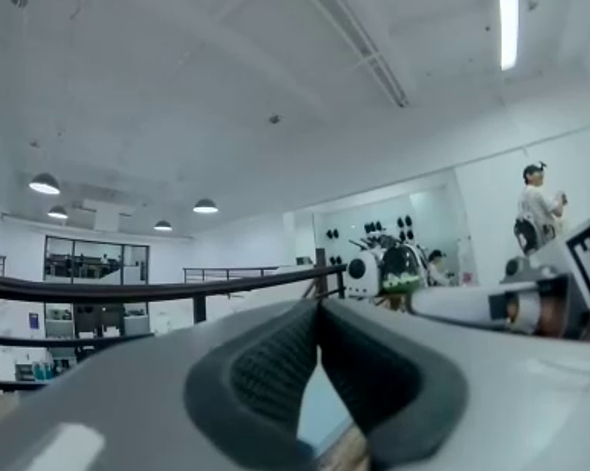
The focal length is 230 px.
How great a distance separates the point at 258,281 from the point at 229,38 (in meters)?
2.737

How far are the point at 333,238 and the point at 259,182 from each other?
93.49 inches

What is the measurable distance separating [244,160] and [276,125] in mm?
1526

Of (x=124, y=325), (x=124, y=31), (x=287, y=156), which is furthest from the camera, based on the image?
(x=124, y=325)

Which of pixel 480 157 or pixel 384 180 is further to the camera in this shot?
pixel 384 180

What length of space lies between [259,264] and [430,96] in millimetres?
5065

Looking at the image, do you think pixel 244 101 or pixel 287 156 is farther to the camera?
pixel 287 156

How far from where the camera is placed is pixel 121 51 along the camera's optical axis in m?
1.969

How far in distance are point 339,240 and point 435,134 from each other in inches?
139.46

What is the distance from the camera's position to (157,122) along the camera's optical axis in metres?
3.543

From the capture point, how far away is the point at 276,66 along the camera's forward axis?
8.559ft

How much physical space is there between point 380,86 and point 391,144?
1009mm

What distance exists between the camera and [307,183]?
451.7 centimetres

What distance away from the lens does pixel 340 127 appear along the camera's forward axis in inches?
156.41

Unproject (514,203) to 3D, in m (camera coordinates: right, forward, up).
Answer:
(3.130, 2.446, 0.303)

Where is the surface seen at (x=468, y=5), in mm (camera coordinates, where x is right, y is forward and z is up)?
(1928, 1292, 2460)

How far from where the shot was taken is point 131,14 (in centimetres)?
151.5

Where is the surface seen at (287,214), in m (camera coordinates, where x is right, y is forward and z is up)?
(-0.176, 5.202, 0.478)

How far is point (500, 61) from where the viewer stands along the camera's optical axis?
1.490 metres

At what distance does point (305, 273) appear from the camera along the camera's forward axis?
190.8 centimetres

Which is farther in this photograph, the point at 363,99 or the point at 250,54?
the point at 363,99

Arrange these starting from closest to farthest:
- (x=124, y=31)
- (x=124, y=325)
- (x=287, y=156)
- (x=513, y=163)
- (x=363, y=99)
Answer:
(x=124, y=31), (x=513, y=163), (x=363, y=99), (x=287, y=156), (x=124, y=325)

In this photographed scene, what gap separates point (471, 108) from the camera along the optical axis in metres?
2.538
